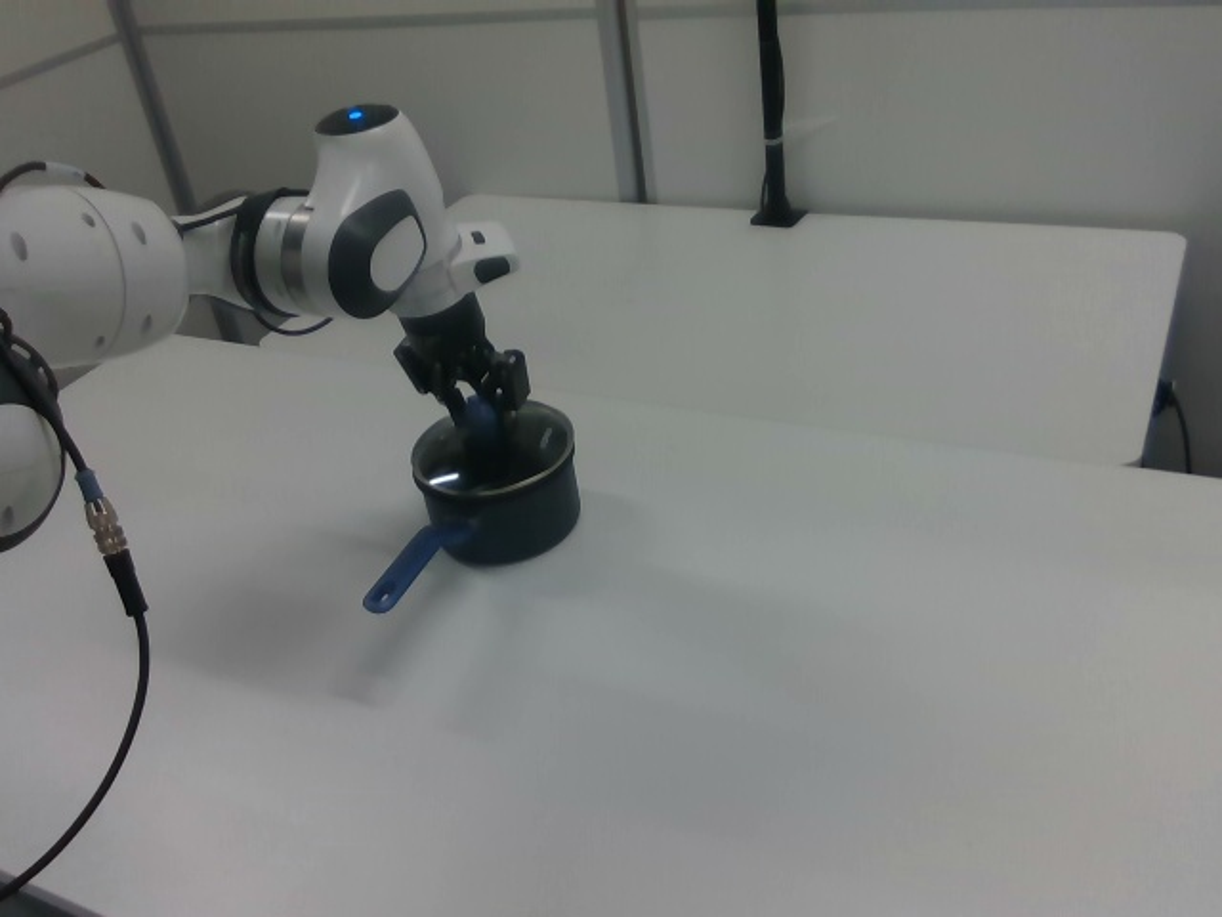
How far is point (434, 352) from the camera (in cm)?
107.5
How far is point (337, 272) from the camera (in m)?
0.897
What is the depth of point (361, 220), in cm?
90.6
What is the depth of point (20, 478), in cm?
58.3
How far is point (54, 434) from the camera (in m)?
0.609
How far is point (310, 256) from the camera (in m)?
0.899
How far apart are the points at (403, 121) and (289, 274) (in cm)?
15.9
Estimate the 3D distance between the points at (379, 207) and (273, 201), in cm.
9.2
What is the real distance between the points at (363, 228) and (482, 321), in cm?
20.7
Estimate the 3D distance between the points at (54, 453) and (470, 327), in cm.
50.8
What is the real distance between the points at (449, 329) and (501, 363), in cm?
6.1
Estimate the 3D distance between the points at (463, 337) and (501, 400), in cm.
8.8
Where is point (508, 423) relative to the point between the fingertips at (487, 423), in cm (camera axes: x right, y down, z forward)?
2.4, 0.1, -3.2
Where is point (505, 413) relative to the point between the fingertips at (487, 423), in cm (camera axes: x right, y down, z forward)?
2.1, -0.8, -4.1
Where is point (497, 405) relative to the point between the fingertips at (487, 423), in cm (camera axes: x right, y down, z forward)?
1.5, -1.5, -5.5
